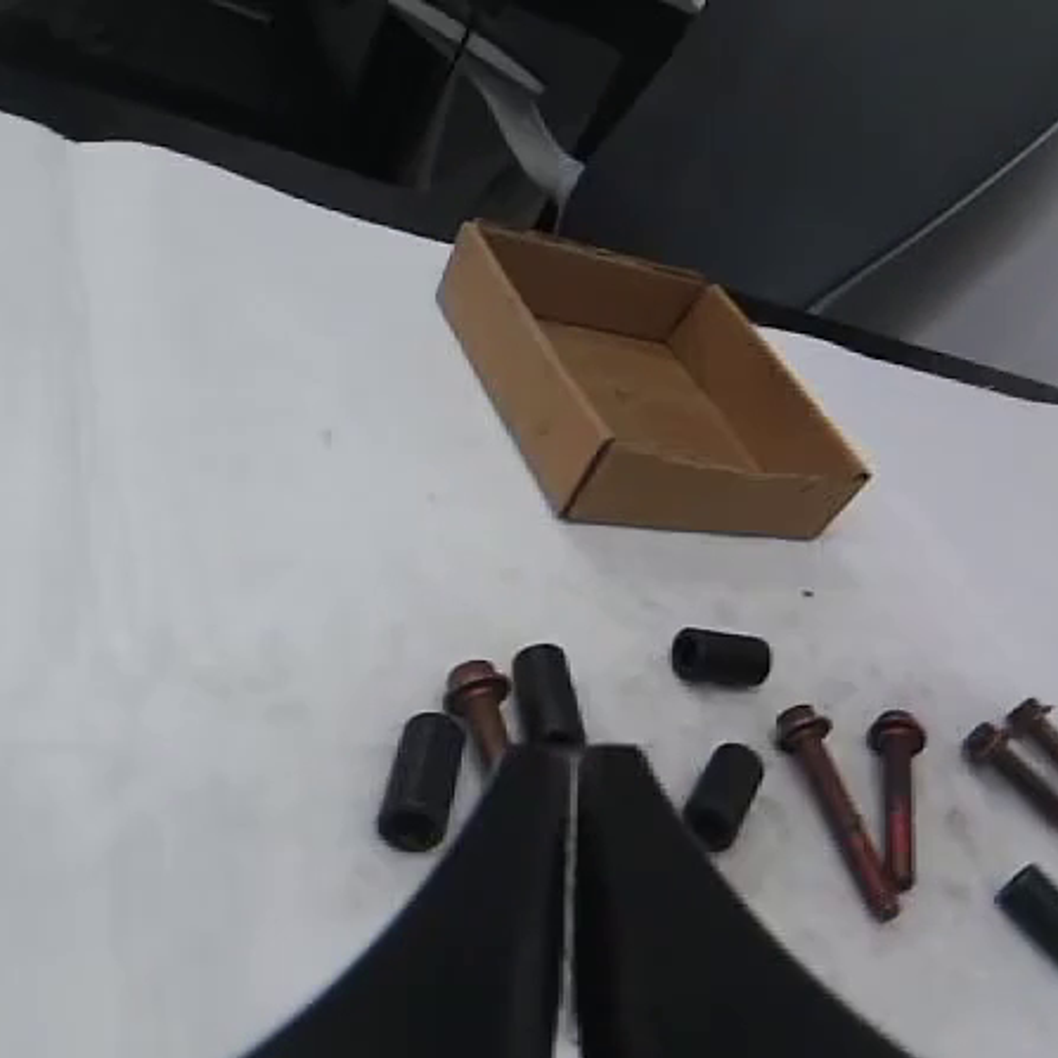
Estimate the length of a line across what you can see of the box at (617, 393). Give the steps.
Physical size ≈ 17.6 cm
Edge pixels: (467, 359), (853, 447)
Size in the image = √((853 - 467)² + (447 - 359)²) = 396 px
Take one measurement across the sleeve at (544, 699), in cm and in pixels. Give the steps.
Physical size ≈ 1.8 cm
Edge pixels: (516, 705), (576, 693)
Size in the image = √((576 - 516)² + (705 - 693)²) = 61 px
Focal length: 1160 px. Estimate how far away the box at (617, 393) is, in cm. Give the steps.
Depth = focal length × physical size / size in the image = 1160 × 17.6 / 396 = 51.6 cm
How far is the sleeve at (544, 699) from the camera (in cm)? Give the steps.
Depth = focal length × physical size / size in the image = 1160 × 1.8 / 61 = 34.2 cm
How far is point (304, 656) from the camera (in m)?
0.326
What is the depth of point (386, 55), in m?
2.221
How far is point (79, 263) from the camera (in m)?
0.418
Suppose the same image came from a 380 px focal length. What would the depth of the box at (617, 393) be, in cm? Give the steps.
Depth = focal length × physical size / size in the image = 380 × 17.6 / 396 = 16.9 cm
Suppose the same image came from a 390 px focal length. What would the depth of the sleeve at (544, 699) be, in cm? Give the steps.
Depth = focal length × physical size / size in the image = 390 × 1.8 / 61 = 11.5 cm
